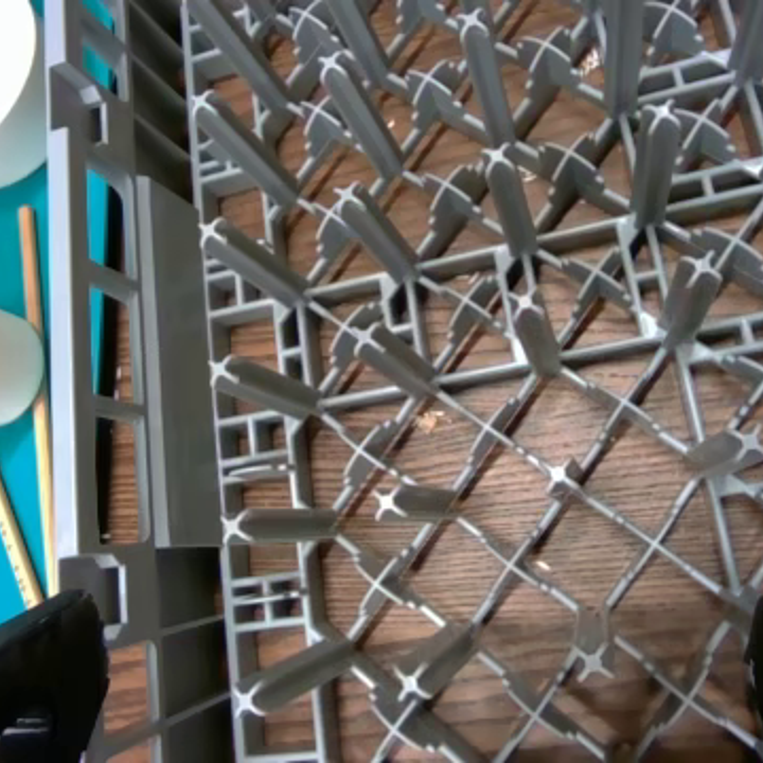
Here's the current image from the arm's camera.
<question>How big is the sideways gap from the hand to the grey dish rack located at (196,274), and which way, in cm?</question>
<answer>Close to 11.1 cm left.</answer>
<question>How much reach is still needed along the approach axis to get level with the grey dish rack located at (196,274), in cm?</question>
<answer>24.1 cm from the fingertips.</answer>
